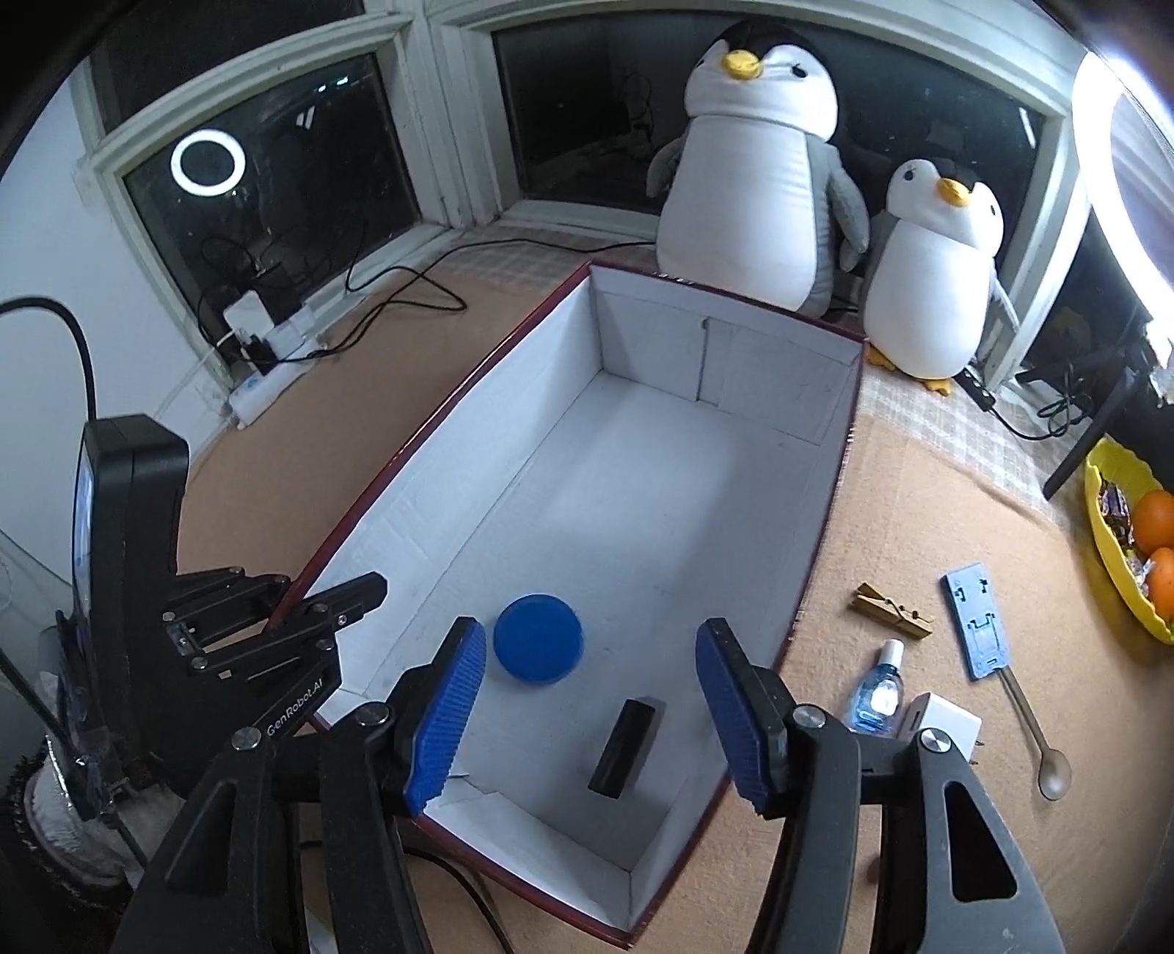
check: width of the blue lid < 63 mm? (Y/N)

Y

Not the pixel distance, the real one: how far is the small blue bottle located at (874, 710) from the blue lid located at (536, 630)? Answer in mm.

about 193 mm

